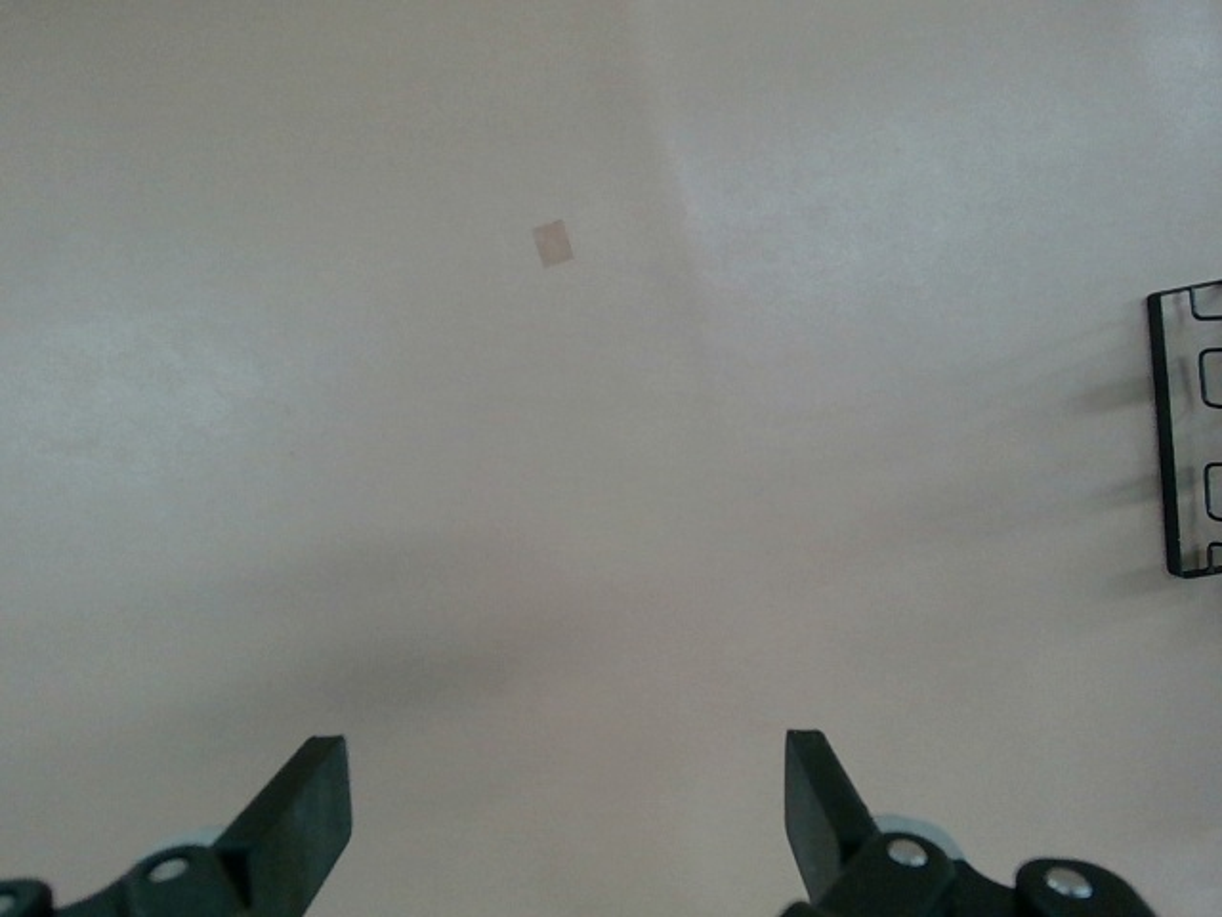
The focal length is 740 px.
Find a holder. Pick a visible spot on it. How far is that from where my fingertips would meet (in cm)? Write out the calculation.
Where the fingertips would meet: at (570, 746), depth ~ 16.4 cm
Holder: at (1188, 430), depth ~ 57.5 cm
Ahead = object depth - fingertip depth = 57.5 - 16.4 = 41.1 cm
Right of the fingertips ~ 45.9 cm
Down from the fingertips ~ -9.0 cm
Straight-line distance = sqrt(ahead**2 + right**2 + down**2) = sqrt(41.1**2 + 45.9**2 + (-9.0)**2) = 62.3 cm
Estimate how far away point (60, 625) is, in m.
0.574
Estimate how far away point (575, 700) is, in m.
0.591
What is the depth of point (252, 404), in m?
0.557
